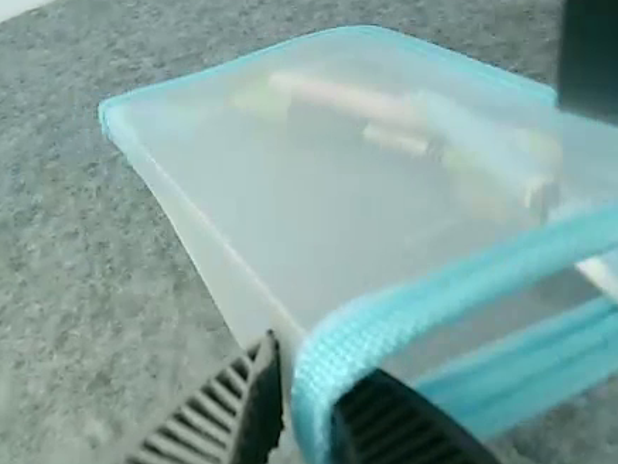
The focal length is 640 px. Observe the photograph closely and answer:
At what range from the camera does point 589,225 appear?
4.49 inches

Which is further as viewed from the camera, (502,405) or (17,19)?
(17,19)

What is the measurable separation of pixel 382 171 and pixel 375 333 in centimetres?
10.9

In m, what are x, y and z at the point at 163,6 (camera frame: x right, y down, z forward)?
(-0.081, -0.126, 0.369)

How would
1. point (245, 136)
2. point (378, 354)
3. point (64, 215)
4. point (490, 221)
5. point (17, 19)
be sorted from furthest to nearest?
point (17, 19)
point (64, 215)
point (245, 136)
point (490, 221)
point (378, 354)

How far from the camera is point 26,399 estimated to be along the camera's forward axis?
0.23 m

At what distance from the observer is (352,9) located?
32.8 cm

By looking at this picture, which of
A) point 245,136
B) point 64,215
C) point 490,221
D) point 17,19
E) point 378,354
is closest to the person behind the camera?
point 378,354

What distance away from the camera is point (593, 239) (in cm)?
11.3

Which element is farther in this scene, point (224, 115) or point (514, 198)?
point (224, 115)

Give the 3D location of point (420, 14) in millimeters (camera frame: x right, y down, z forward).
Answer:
(55, -107, 313)

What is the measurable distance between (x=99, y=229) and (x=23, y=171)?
62 millimetres

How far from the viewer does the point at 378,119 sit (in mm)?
230

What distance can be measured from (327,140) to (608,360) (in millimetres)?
124

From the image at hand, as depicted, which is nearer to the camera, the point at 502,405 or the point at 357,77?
the point at 502,405

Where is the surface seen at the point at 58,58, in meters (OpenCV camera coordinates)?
(-0.134, -0.093, 0.358)

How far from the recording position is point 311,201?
0.19 m

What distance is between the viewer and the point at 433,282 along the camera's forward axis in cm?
10.6

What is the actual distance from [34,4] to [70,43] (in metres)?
0.06

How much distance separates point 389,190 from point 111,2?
26.1cm

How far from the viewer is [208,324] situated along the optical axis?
227mm

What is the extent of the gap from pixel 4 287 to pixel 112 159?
0.07 m

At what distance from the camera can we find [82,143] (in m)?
0.31
